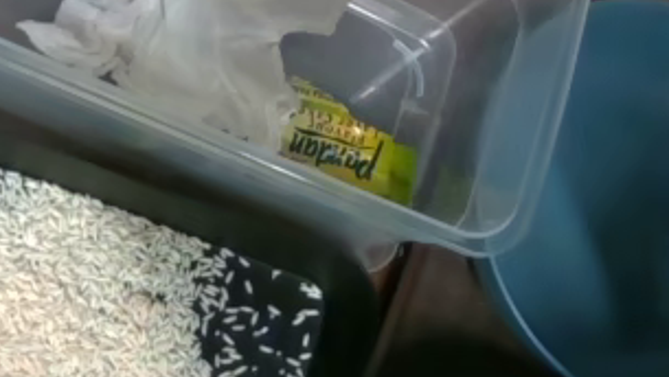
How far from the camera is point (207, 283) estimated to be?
32.1cm

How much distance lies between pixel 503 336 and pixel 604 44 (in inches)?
6.25

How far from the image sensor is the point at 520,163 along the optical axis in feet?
0.90

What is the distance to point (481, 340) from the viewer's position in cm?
36.3

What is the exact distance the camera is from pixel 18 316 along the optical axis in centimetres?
28.9

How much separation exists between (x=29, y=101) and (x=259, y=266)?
12.6 centimetres

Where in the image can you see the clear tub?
[525,71]

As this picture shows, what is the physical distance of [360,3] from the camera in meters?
0.37

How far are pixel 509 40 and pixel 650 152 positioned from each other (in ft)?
0.47

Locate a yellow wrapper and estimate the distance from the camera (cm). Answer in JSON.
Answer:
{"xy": [347, 150], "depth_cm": 33.8}

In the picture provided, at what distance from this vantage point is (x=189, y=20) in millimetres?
298

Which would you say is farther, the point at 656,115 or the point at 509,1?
the point at 656,115

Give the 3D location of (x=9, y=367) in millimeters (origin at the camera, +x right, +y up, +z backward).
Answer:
(-137, -76, -284)

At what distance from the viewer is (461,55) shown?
0.36 meters

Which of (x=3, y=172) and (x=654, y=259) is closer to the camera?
(x=3, y=172)

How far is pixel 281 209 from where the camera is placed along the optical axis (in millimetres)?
323

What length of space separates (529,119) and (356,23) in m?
0.12

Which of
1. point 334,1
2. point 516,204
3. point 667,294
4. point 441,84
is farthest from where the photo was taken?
point 667,294

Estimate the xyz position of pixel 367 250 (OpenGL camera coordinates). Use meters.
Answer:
(0.014, -0.030, -0.345)
